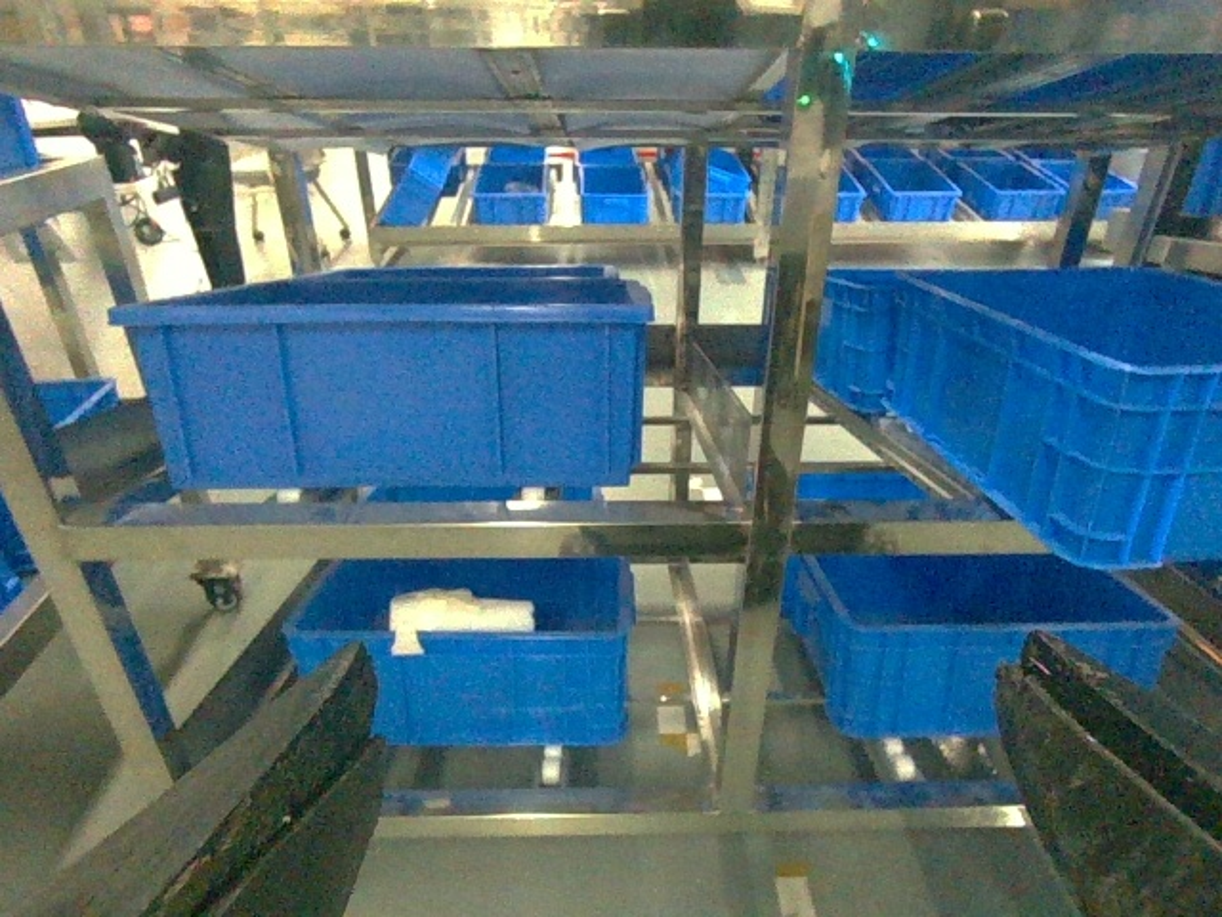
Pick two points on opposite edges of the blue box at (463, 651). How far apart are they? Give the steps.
True span: about 40.2 cm
Edges: (291, 651), (625, 651)
Apparent span = 625 - 291 = 334 px
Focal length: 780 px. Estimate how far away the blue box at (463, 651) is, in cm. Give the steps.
Distance from the camera = focal length * true span / apparent span = 780 * 40.2 / 334 = 93.9 cm
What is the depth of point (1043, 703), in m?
0.092
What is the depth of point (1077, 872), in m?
0.087
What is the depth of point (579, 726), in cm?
96.4
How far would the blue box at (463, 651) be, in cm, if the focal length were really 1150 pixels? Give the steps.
Distance from the camera = focal length * true span / apparent span = 1150 * 40.2 / 334 = 138.4 cm
